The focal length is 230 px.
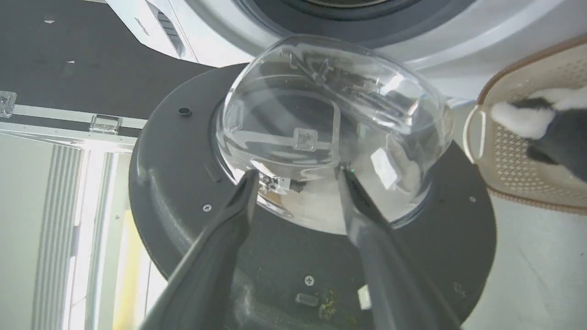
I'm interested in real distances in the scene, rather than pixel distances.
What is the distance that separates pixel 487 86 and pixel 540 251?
0.34m

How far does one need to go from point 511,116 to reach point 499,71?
83 mm

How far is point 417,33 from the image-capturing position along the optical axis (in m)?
0.35

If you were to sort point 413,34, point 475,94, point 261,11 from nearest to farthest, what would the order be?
1. point 413,34
2. point 261,11
3. point 475,94

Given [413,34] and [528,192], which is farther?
[528,192]

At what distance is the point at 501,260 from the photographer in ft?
1.58

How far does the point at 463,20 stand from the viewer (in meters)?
0.30

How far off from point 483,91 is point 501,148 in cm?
13.4

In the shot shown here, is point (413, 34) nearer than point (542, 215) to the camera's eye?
Yes

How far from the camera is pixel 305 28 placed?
17.83 inches

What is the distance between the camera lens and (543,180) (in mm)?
403

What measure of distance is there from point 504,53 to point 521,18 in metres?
0.08

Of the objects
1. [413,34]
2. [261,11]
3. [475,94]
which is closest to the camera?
[413,34]

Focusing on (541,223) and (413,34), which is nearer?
(413,34)

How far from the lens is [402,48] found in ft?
1.26

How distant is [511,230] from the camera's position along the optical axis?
0.47 meters

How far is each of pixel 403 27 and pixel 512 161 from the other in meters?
0.36

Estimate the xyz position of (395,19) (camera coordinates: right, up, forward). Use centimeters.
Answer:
(17.5, 24.1, 37.3)

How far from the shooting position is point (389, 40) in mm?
382

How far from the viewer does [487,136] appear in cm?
46.1

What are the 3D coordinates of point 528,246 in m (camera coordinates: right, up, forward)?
(0.481, -0.170, 0.432)

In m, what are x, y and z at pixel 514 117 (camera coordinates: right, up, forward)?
(0.393, 0.080, 0.383)

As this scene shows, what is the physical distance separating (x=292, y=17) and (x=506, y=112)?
0.44m
